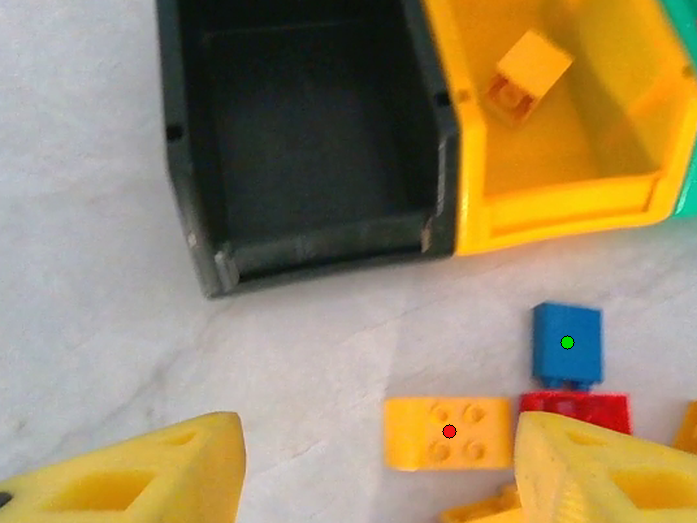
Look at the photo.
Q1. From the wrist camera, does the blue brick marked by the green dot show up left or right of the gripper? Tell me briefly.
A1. Easy: right.

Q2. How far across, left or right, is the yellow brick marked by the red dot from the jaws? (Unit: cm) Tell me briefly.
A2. Best guess: 3.3 centimeters right.

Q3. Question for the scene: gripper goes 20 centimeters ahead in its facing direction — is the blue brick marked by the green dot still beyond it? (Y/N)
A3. N

